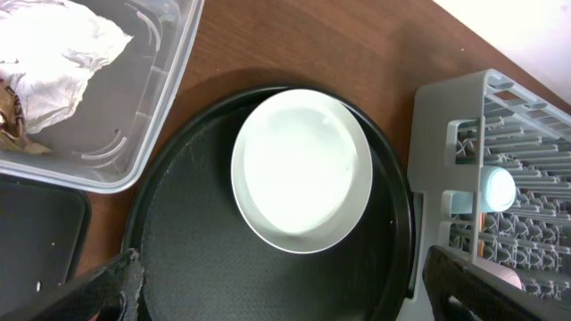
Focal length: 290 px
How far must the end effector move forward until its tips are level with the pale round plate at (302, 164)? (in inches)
Looks like 9.6 in.
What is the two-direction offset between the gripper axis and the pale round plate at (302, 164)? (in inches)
It's 0.7 in right and 3.4 in down.
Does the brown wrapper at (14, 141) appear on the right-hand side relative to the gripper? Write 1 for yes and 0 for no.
0
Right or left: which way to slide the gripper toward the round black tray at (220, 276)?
From what I can see, left.
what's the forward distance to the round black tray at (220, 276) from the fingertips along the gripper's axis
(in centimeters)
About 14.6 cm along the axis.
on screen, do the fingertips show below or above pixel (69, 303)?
In the shot, the fingertips are above pixel (69, 303).
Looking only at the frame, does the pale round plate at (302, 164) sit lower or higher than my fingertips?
The pale round plate at (302, 164) is higher in the frame.
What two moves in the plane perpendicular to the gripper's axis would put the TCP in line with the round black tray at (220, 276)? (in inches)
Go 2.7 in left and 6.6 in down.
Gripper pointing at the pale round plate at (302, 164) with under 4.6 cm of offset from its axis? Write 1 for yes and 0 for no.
0
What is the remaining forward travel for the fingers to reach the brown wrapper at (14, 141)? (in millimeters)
Around 115 mm forward.
